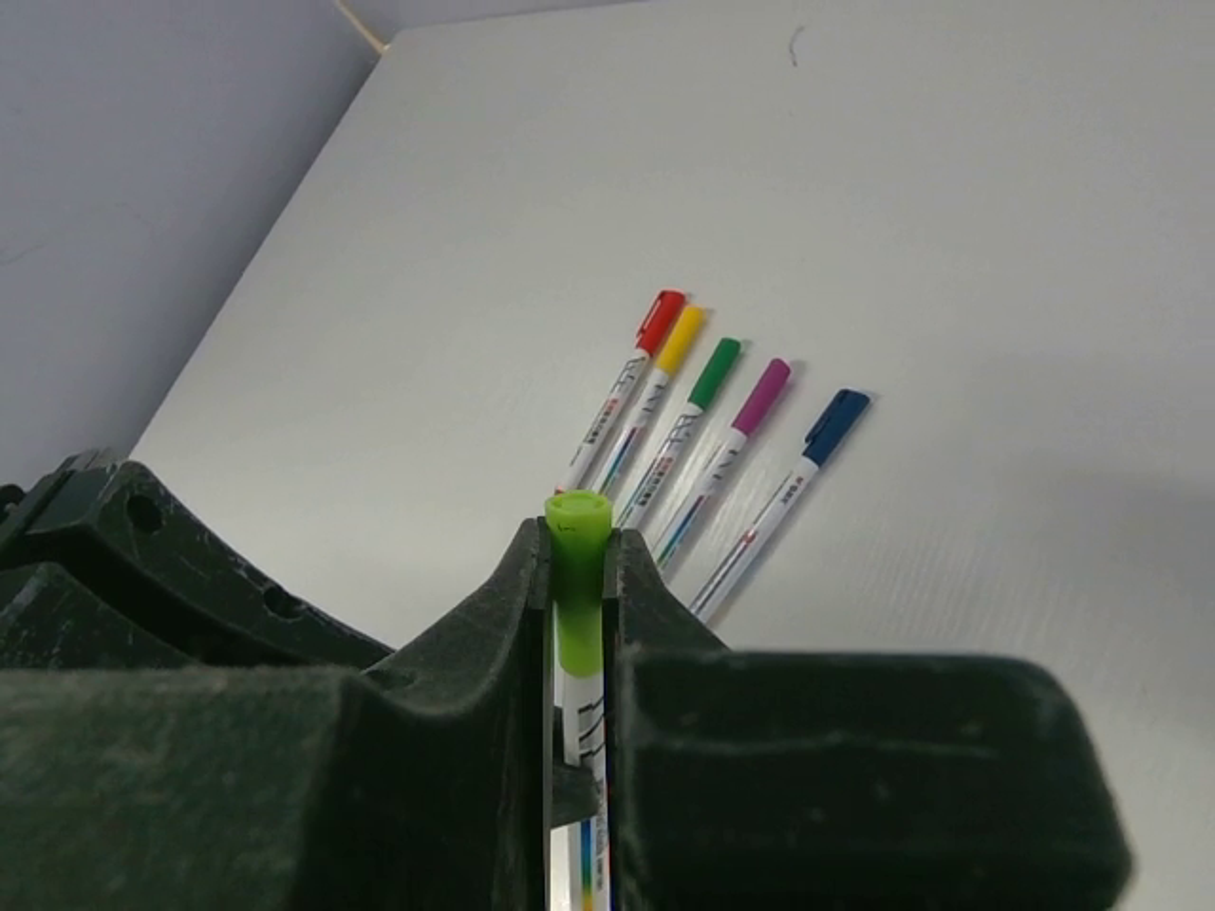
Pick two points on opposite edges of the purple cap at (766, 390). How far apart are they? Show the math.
Real span ≈ 4.1 cm
Endpoints: (741, 432), (784, 363)
Span in pixels = √((784 − 741)² + (432 − 363)²) = 81 px
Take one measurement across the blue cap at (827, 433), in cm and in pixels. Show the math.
Real span ≈ 3.9 cm
Endpoints: (809, 458), (857, 393)
Span in pixels = √((857 − 809)² + (458 − 393)²) = 81 px
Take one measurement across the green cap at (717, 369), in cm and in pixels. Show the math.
Real span ≈ 4.0 cm
Endpoints: (697, 404), (734, 340)
Span in pixels = √((734 − 697)² + (404 − 340)²) = 74 px
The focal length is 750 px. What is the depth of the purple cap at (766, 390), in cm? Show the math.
Distance = focal length × real span / span in pixels = 750 × 4.1 / 81 = 38.0 cm
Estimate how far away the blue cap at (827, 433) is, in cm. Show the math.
Distance = focal length × real span / span in pixels = 750 × 3.9 / 81 = 36.1 cm
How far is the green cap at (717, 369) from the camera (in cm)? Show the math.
Distance = focal length × real span / span in pixels = 750 × 4.0 / 74 = 40.5 cm
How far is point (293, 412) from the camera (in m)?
0.581
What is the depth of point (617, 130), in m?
0.531
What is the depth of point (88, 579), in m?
0.131
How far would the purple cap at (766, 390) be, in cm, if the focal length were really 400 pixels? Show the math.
Distance = focal length × real span / span in pixels = 400 × 4.1 / 81 = 20.2 cm
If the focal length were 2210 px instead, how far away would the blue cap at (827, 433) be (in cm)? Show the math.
Distance = focal length × real span / span in pixels = 2210 × 3.9 / 81 = 106.4 cm
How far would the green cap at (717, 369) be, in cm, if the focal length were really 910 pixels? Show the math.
Distance = focal length × real span / span in pixels = 910 × 4.0 / 74 = 49.2 cm
